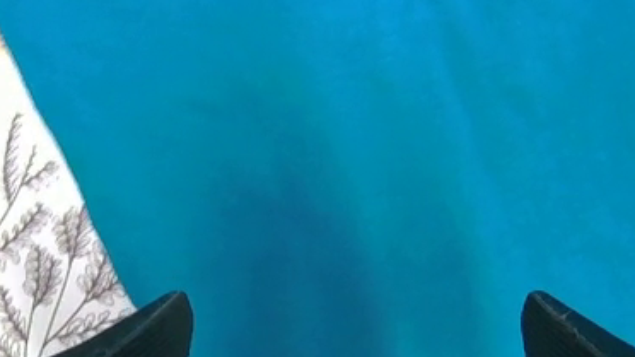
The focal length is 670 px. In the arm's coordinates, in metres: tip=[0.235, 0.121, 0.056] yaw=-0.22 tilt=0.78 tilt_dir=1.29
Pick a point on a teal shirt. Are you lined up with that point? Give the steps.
Teal shirt: at (381, 70)
Where the gripper would land, going straight down: (346, 271)
Gap right in the image ≈ 0.009 m
Gap up in the image ≈ 0.056 m
Image right, in the arm's axes = (cos(yaw), sin(yaw)) = (cos(-0.22), sin(-0.22)) = (0.976, -0.218)
Image up, in the arm's axes = (-sin(yaw), cos(yaw)) = (0.218, 0.976)
Move = gap right · image right + gap up · image up = 0.009 · (0.976, -0.218) + 0.056 · (0.218, 0.976) = (0.021, 0.053) m
Goal = tip + move = (0.235, 0.121) + (0.021, 0.053) = (0.256, 0.174) m
Length of the move = √(0.021² + 0.053²) = 0.057 m
Lined up (within 0.02 m)? 0.057 ≥ 0.02, so no
